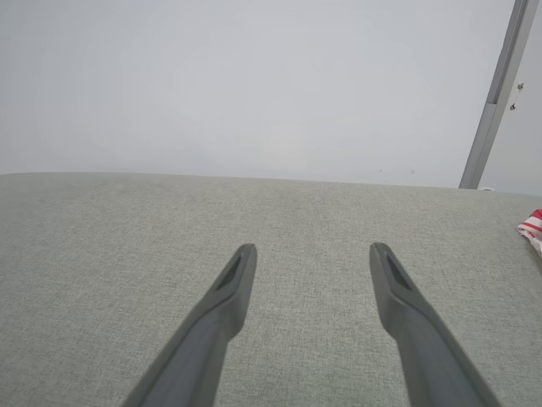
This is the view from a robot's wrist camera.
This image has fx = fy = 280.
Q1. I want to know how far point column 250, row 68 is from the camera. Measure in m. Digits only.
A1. 0.516

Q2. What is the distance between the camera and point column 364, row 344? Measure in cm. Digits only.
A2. 18.4

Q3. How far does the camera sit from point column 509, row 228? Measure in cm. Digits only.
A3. 28.2

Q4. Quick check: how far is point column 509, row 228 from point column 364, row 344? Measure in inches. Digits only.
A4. 9.3

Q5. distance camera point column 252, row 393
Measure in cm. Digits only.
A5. 17.0

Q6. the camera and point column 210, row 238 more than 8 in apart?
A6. yep

